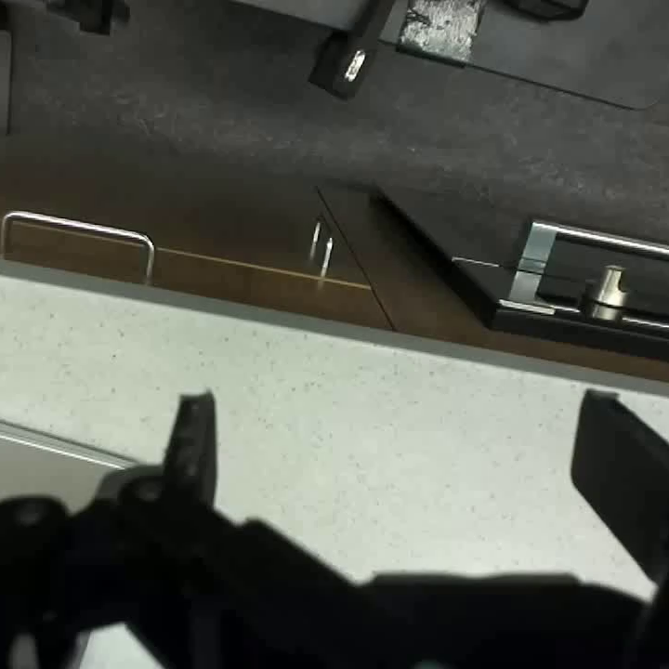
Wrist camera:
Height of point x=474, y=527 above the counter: 0 cm.
